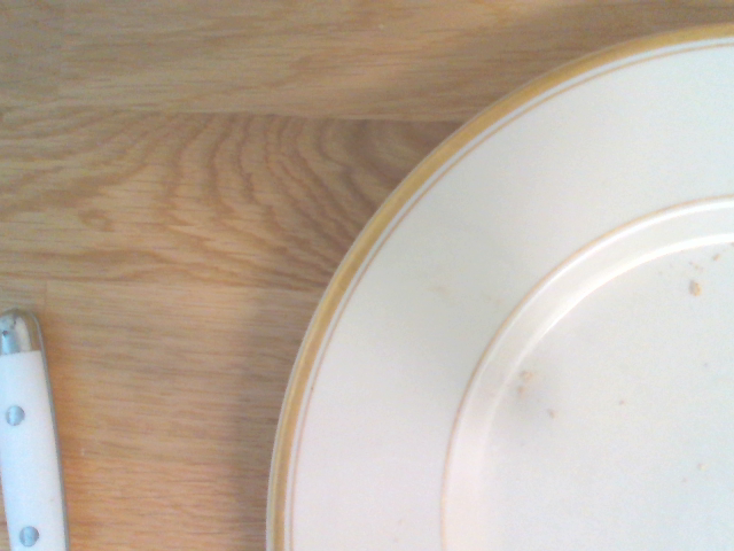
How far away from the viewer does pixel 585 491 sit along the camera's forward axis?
187 millimetres

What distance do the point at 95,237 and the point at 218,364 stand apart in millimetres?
51

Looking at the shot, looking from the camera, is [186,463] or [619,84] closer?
[619,84]

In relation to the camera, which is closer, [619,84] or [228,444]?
[619,84]

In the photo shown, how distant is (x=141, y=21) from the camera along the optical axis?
204 millimetres

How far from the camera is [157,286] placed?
201 mm

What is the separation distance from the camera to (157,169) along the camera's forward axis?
202mm

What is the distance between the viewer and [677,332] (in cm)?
18.7

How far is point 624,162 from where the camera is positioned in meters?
0.180

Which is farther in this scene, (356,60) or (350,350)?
(356,60)

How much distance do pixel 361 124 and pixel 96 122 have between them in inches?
3.02

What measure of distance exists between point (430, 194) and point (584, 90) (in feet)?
0.154

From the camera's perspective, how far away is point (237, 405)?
19.8cm

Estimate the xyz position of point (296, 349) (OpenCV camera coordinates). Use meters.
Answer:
(-0.021, 0.023, 0.199)

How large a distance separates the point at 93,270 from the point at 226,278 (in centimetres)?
3.8

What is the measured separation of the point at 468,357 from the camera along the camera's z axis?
18.3cm

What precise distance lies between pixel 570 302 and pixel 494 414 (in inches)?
1.43

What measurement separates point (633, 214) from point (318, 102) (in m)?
0.092

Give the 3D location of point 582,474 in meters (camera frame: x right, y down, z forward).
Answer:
(0.057, 0.055, 0.187)

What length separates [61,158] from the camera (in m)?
0.203

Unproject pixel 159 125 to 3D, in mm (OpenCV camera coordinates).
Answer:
(-60, -41, 203)
